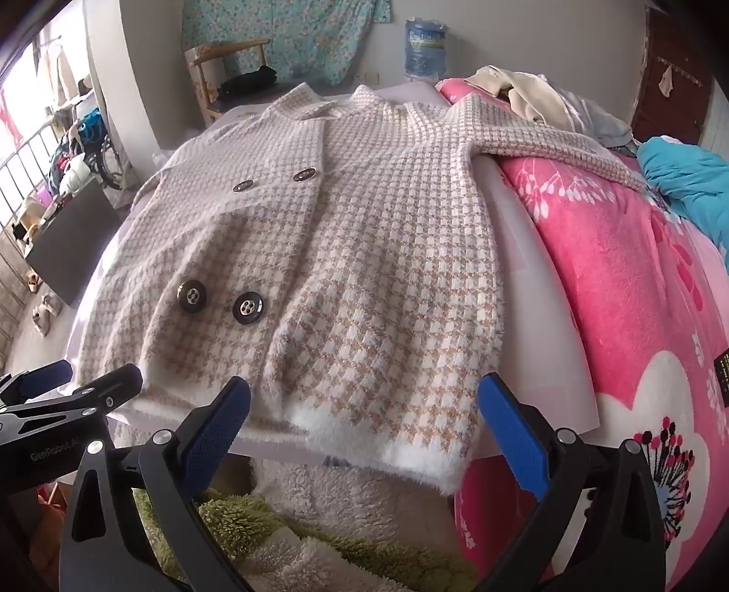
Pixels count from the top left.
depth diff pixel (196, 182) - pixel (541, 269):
12.2cm
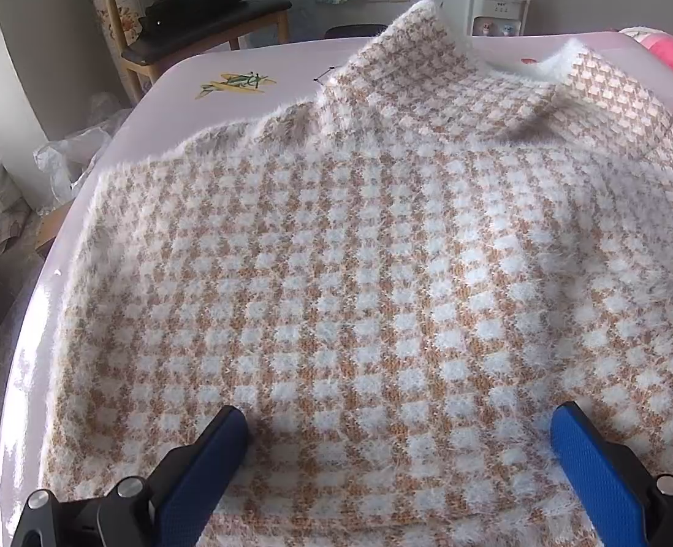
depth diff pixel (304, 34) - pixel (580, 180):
114.5cm
